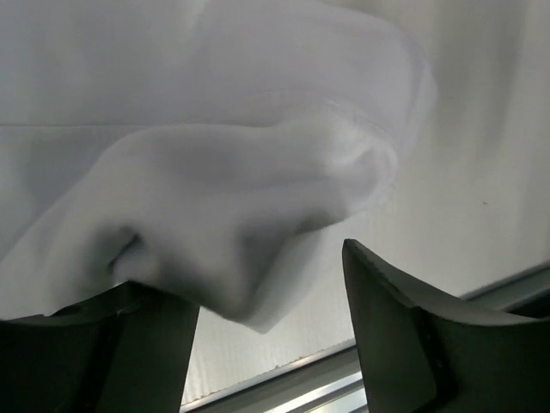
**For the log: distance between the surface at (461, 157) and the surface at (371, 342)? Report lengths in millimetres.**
About 198 mm

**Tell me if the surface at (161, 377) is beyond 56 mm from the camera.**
Yes

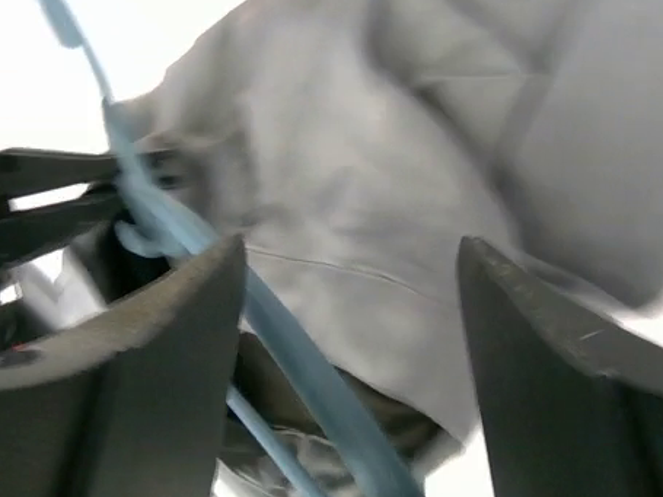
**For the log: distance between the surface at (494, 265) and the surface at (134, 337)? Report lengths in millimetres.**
About 75 mm

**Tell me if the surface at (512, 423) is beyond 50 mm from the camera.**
Yes

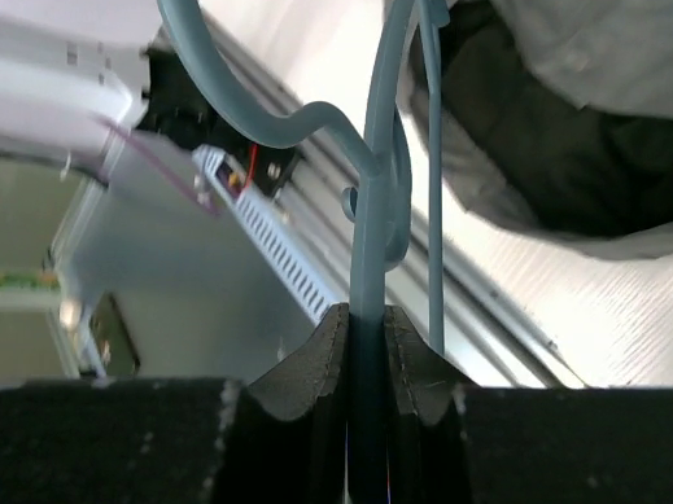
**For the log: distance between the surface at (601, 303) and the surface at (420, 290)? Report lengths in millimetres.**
About 150 mm

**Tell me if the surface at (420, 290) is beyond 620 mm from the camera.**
No

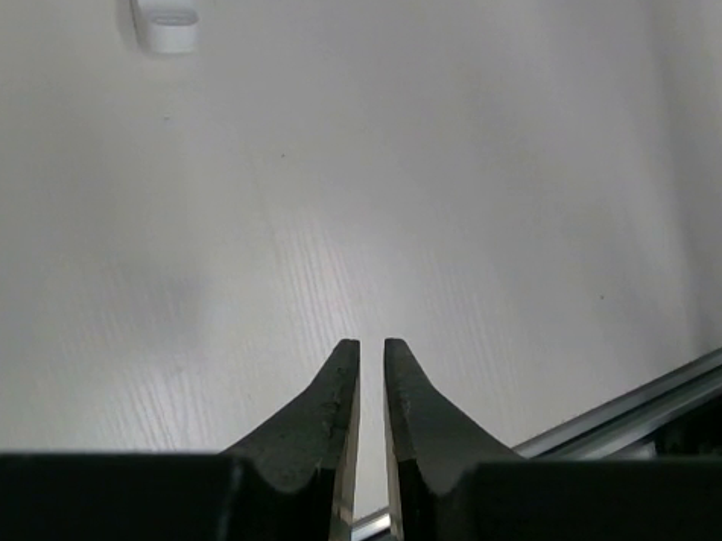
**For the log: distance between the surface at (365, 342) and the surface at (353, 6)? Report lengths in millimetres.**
About 213 mm

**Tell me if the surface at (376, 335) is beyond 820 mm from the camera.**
No

